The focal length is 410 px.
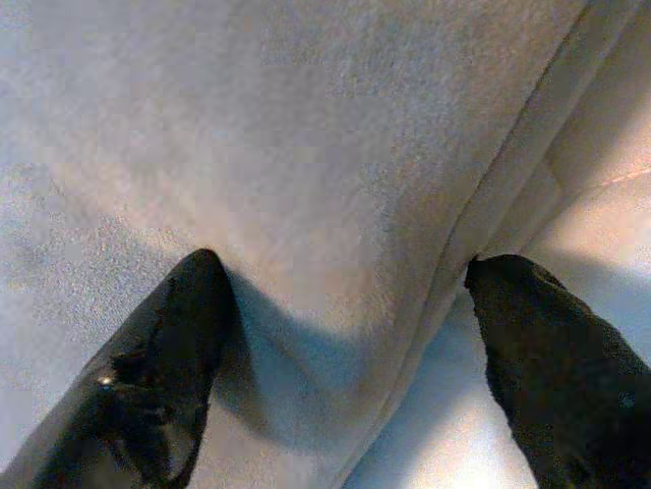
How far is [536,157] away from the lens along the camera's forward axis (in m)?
0.08

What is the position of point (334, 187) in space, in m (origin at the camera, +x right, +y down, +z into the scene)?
(0.001, -0.009, 0.069)

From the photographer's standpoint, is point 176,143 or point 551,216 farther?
point 551,216

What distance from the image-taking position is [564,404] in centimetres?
6.6

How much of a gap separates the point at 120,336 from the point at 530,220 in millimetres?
95

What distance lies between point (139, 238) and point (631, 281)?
13.0cm

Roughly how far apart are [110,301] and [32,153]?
37 mm

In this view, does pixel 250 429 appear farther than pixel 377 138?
Yes

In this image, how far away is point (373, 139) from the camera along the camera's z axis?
6.7 centimetres

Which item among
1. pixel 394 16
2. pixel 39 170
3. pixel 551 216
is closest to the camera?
pixel 394 16

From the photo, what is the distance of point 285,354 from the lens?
3.45 inches

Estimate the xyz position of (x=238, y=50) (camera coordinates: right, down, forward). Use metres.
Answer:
(-0.014, -0.031, 0.066)

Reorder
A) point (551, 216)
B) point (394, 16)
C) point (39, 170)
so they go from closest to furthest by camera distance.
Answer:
point (394, 16) → point (39, 170) → point (551, 216)

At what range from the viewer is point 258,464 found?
102 mm

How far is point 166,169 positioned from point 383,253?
45 mm

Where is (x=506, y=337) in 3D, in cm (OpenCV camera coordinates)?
(3.6, 1.9, 8.2)

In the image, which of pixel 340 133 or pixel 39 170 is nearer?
pixel 340 133

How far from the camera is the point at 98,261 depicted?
3.79 inches

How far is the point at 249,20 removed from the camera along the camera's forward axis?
0.07m

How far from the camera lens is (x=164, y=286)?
76 millimetres

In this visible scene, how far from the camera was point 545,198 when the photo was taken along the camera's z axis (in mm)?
105

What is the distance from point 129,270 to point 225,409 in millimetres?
39

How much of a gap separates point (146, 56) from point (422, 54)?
0.152 ft
